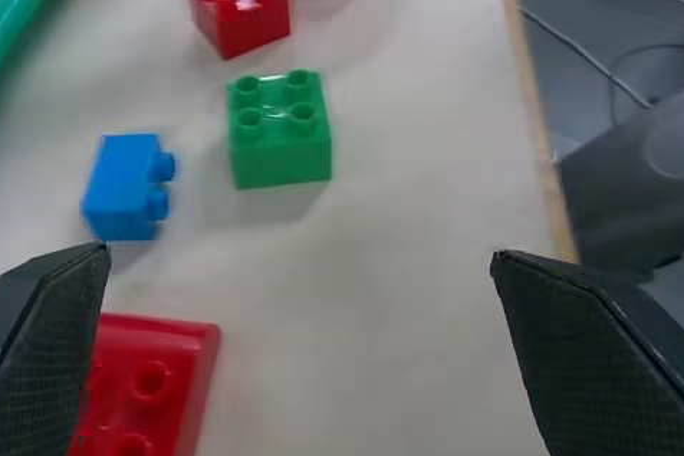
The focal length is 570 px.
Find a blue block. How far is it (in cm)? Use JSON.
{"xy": [124, 206], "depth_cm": 16.8}
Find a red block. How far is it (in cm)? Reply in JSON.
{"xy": [242, 9], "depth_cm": 21.6}
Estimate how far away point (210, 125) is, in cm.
20.2
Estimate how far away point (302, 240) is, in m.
0.164
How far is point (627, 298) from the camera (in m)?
0.075
